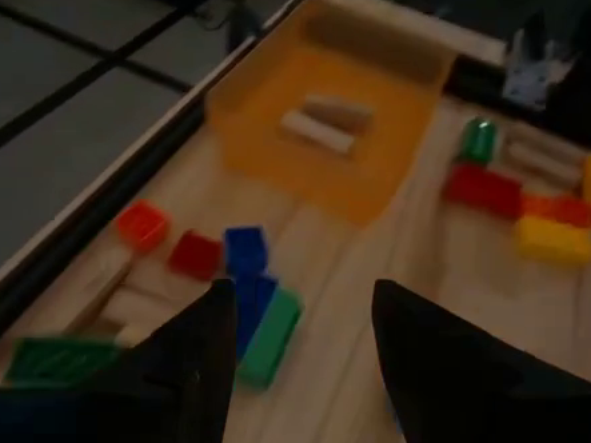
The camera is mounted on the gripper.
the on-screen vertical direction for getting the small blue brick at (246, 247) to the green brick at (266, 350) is down
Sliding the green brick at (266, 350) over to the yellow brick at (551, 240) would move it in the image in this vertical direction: up.
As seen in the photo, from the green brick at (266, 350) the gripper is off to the right.
